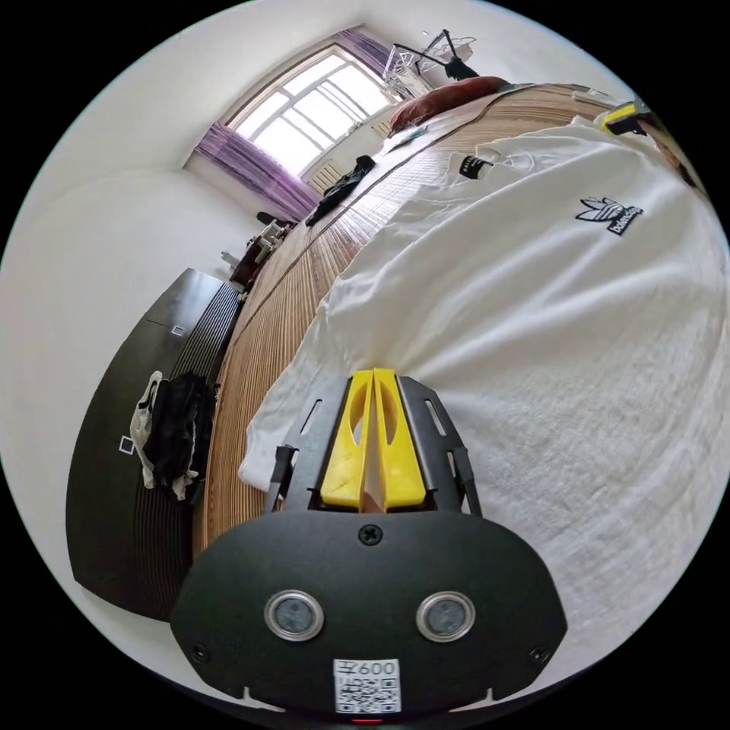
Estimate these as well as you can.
The point at (480, 293) to the point at (226, 309), how far? [cm]
=> About 190.1 centimeters apart.
Of the point at (480, 293) and the point at (226, 309), which is a longer way from the camera?
=> Looks like the point at (226, 309).
Next, the distance between the point at (474, 252) and the point at (491, 316). [cm]
=> I get 7.6 centimeters.
Is the camera closer to the point at (491, 316) than to the point at (452, 271)? Reply YES or NO.
=> YES
how far is it the point at (237, 261) to the point at (452, 271)
[cm]
=> I get 245.2 centimeters.
